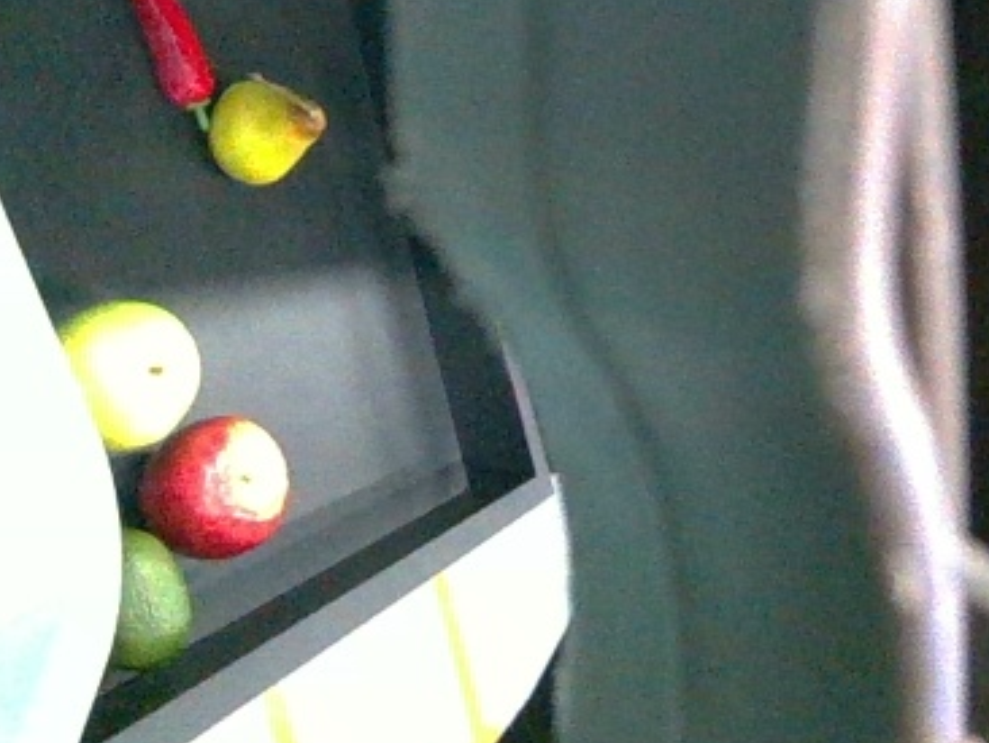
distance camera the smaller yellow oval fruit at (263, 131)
72.1 cm.

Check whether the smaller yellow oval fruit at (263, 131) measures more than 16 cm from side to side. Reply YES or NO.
NO

